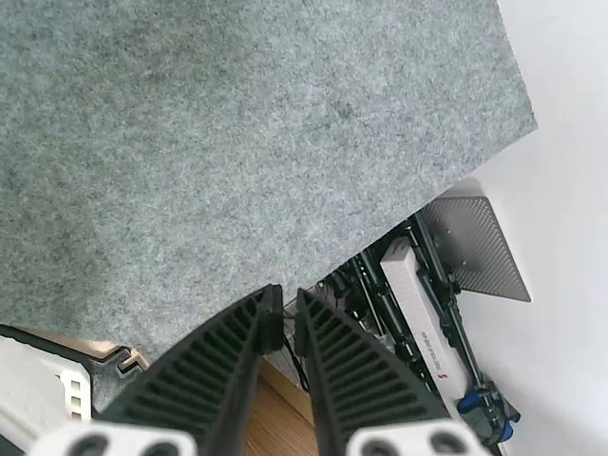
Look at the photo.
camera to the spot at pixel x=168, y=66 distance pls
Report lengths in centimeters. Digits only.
26.4

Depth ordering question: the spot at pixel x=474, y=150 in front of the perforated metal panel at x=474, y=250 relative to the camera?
Yes

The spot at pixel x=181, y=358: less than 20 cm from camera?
Yes

